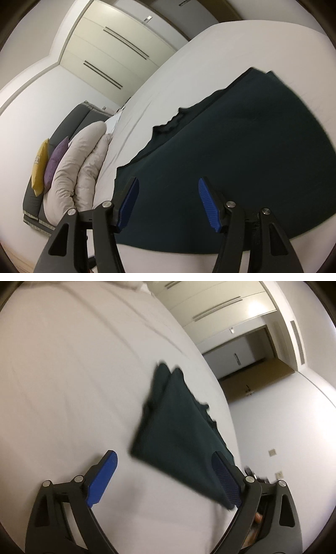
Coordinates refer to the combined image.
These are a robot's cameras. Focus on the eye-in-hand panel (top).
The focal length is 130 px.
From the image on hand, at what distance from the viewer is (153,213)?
8.01 inches

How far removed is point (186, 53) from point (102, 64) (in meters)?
1.92

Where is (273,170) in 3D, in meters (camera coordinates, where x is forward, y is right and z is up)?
(0.097, 0.108, -0.025)

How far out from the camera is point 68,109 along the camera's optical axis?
5.320 ft

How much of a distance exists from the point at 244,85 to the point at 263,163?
14.1cm

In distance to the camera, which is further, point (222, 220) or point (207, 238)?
point (207, 238)

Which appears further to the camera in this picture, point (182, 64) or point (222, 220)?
point (182, 64)

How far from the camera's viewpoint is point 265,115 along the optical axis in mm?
126

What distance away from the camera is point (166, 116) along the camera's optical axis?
385 mm

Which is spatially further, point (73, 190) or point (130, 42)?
point (130, 42)

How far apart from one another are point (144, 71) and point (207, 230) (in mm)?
2367

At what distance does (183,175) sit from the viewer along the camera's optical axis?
19.7 cm

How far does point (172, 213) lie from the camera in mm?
175

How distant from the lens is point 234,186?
0.413 feet

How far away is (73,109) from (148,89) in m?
1.43

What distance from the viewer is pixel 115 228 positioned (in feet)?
0.21

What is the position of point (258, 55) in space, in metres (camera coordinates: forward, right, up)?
(0.187, 0.211, 0.209)

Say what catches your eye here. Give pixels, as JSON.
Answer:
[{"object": "purple cushion", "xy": [55, 159]}, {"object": "yellow cushion", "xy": [39, 166]}]
